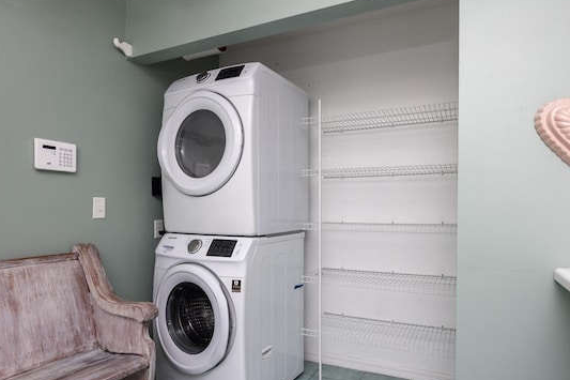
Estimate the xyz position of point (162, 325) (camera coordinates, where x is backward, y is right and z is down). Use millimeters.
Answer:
(-2022, -708, 784)

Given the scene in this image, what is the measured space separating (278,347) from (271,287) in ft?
1.29

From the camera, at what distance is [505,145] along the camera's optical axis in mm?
1365

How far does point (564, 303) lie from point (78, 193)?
228cm

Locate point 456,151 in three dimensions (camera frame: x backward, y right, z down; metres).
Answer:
(-2.23, 1.08, -0.24)

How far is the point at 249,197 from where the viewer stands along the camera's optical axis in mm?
1913

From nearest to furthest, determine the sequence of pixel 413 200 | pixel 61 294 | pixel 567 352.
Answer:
pixel 567 352 < pixel 61 294 < pixel 413 200

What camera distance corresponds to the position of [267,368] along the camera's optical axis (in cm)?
200

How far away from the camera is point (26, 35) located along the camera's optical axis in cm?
173

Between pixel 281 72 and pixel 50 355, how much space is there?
2365mm

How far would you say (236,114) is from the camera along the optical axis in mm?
1950

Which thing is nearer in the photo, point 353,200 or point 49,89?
point 49,89

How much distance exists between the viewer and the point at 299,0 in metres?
1.76

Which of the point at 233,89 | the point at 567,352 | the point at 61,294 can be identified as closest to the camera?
the point at 567,352

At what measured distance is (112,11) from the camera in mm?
2192

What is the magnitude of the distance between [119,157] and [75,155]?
0.97 feet

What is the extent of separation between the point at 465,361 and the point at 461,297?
26cm

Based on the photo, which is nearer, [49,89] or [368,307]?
[49,89]

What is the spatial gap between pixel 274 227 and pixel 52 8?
162 centimetres

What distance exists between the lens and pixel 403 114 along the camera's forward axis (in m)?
2.40

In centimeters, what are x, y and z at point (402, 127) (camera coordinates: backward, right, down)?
(-240, 79, -42)

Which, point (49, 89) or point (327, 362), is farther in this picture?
point (327, 362)

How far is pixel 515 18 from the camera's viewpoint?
1369mm
